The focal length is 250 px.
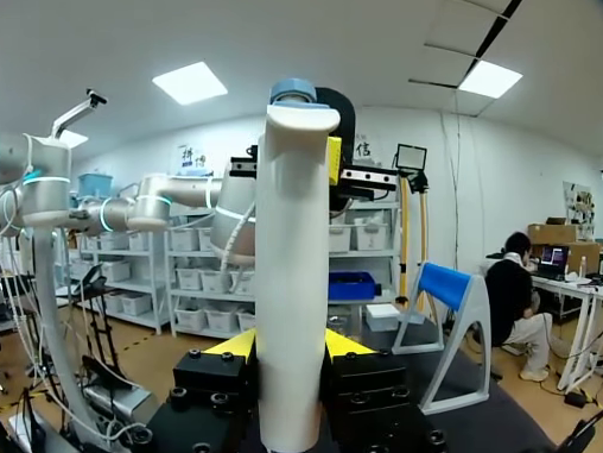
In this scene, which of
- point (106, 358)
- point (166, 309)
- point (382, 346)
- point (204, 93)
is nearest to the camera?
point (382, 346)

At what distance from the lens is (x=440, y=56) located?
159.4 cm

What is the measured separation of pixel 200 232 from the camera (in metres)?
2.39

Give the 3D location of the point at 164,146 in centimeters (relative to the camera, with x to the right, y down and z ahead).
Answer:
(-192.3, -115.5, 304.6)

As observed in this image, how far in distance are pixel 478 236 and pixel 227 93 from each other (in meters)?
3.33

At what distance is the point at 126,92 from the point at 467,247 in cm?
421.7

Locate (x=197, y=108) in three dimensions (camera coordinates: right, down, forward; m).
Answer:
(-1.235, -1.441, 2.611)

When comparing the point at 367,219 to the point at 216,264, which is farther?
the point at 216,264

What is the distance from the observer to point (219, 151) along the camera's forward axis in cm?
291.6

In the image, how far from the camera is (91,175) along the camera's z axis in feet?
8.42

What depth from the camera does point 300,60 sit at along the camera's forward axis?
1.90 meters

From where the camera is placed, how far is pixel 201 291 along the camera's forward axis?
7.741ft

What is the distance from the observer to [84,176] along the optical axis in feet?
8.09

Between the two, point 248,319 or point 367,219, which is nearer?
point 367,219

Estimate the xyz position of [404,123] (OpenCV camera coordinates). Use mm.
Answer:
(1235, -1247, 2652)

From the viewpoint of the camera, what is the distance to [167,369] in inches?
64.89

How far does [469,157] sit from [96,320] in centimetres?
531.2

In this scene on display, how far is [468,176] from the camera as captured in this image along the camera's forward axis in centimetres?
252.8

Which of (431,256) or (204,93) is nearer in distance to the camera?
(204,93)

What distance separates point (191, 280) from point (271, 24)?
2.48 metres

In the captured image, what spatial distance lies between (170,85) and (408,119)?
2.67m

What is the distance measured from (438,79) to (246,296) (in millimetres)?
2908

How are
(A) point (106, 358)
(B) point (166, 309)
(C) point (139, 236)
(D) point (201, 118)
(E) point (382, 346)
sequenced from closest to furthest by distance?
1. (E) point (382, 346)
2. (A) point (106, 358)
3. (C) point (139, 236)
4. (B) point (166, 309)
5. (D) point (201, 118)
